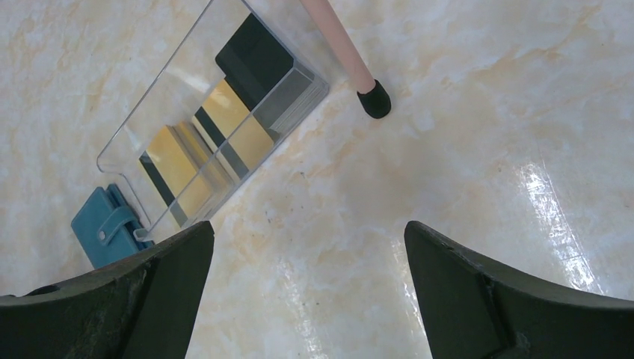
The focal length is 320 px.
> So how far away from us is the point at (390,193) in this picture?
approximately 0.245 metres
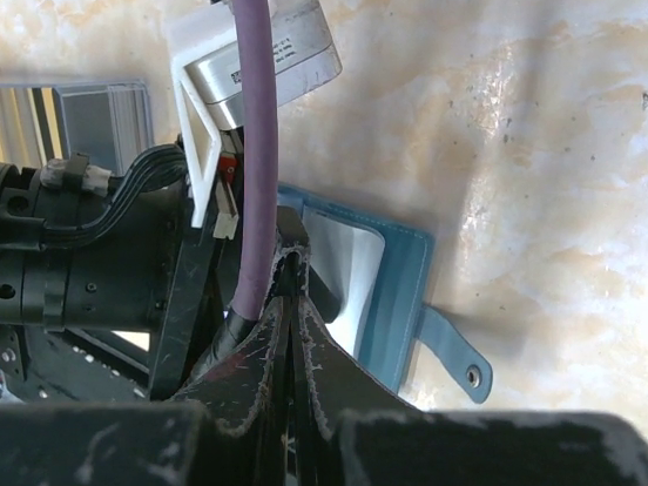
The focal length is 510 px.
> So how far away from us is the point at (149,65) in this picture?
approximately 0.309 metres
